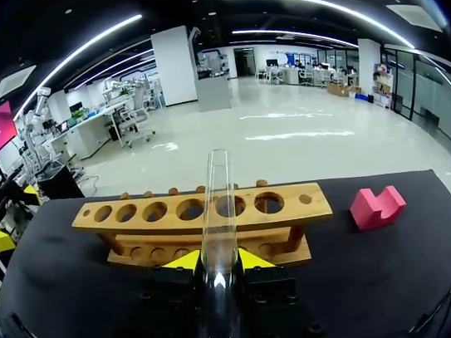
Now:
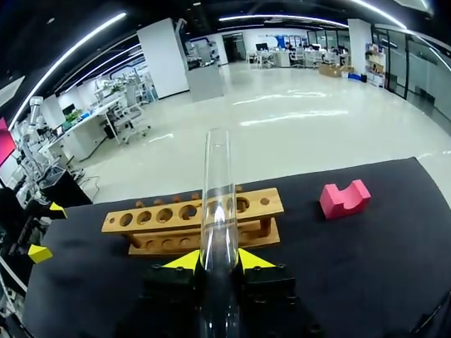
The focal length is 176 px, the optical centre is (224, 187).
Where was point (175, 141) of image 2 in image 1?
[179, 149]
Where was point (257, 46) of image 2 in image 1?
[268, 61]
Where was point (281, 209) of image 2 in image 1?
[327, 210]
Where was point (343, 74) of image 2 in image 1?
[350, 94]
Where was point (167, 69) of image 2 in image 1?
[177, 77]
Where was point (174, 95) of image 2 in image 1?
[182, 104]
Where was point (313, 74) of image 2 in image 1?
[321, 93]
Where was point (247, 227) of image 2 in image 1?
[272, 239]
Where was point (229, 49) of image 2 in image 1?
[239, 63]
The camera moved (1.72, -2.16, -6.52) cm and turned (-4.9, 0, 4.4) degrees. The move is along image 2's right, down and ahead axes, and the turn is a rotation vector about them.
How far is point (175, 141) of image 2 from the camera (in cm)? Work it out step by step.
Match in image 1: (179, 149)
Lens distortion: small
With the camera's turn undone = (179, 149) rotated by (4.9, 0, -4.4) degrees = (175, 137)
Shift in y = 137 - 141 = -4 px, too small to triangulate
Depth by eye ≈ 222.5 cm
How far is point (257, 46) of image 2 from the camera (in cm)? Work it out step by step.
Match in image 1: (268, 61)
Lens distortion: too large to triangulate
Depth by eye ≈ 477.1 cm
